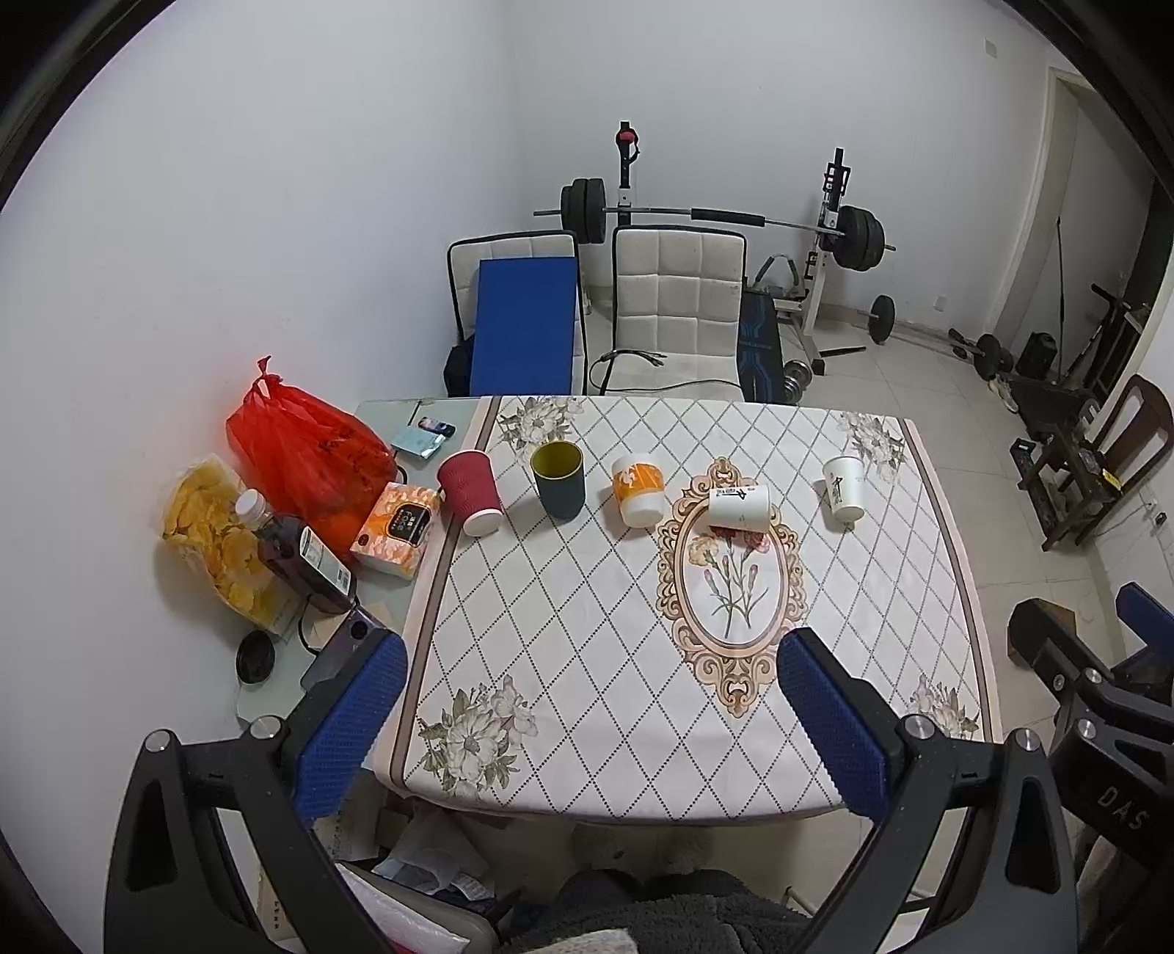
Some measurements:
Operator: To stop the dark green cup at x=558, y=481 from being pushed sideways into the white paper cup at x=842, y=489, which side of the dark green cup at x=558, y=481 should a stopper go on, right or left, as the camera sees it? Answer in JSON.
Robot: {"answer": "right"}
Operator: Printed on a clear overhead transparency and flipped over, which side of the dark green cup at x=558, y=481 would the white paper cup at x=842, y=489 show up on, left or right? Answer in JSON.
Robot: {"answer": "left"}
